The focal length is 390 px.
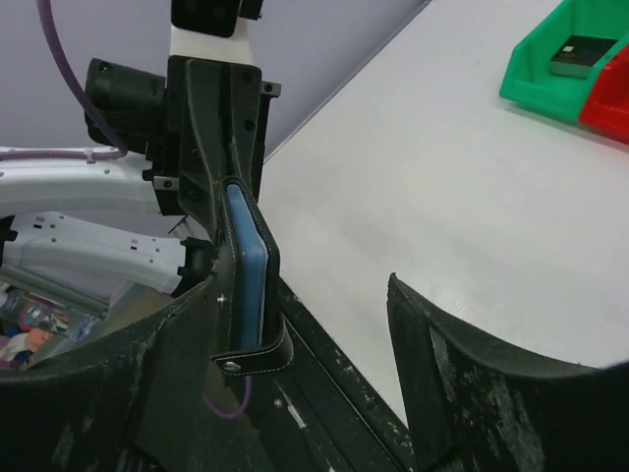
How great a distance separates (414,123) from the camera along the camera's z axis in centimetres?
66.4

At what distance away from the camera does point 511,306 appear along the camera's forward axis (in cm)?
44.8

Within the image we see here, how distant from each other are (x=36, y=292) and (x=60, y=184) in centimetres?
45.2

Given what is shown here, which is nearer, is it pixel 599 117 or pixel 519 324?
pixel 519 324

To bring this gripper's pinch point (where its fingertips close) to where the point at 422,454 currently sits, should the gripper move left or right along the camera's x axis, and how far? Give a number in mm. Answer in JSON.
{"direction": "right", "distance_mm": 34}

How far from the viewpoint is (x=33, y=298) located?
70.7 cm

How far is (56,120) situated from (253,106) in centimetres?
52.5

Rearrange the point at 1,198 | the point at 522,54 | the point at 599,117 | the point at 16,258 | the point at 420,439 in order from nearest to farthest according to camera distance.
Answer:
the point at 420,439, the point at 1,198, the point at 16,258, the point at 599,117, the point at 522,54

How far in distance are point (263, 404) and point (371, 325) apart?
0.186 metres

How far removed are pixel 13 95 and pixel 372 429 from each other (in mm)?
687

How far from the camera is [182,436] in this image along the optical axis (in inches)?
4.23

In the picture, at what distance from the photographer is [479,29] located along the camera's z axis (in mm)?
707

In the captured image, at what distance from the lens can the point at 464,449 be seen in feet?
0.237

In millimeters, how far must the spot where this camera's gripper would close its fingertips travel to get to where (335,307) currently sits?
416

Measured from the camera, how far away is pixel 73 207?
0.391 m

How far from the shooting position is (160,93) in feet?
0.971

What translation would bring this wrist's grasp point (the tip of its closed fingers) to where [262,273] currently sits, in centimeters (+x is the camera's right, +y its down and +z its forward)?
(-1.9, -0.3, 3.2)

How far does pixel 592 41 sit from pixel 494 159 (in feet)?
0.715

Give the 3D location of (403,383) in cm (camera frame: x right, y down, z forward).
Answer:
(2.7, 4.6, 12.2)

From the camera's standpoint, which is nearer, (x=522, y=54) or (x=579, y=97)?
(x=579, y=97)

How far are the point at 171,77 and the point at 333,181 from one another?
1.480 ft

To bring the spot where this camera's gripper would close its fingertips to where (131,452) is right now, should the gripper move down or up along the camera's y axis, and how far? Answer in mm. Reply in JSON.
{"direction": "down", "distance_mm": 24}

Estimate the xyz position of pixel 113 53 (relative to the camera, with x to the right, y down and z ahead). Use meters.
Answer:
(-0.327, -0.296, 0.612)

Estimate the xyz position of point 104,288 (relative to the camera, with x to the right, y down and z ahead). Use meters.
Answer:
(-0.442, 0.105, 0.797)

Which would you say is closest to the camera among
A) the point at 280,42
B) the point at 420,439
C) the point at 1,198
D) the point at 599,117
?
the point at 420,439

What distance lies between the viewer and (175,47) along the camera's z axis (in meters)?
0.252
